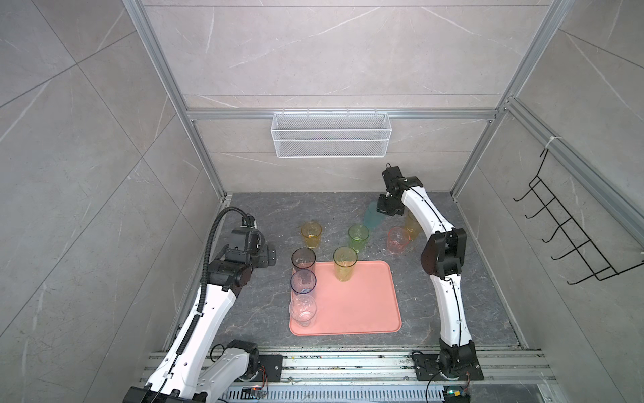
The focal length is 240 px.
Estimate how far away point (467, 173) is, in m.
1.146
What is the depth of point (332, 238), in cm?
106.8
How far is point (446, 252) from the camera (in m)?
0.654
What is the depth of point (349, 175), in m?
1.190
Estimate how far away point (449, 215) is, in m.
1.156
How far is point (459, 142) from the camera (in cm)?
106.1
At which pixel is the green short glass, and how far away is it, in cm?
(357, 237), 104.7 cm
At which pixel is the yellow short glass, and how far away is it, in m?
(312, 238), 0.972 m
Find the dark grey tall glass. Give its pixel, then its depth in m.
(301, 256), 0.843 m
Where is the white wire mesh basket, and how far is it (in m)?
(341, 138), 0.965 m
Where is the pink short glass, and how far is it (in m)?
(396, 240), 1.041 m
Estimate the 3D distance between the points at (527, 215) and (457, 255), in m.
0.348
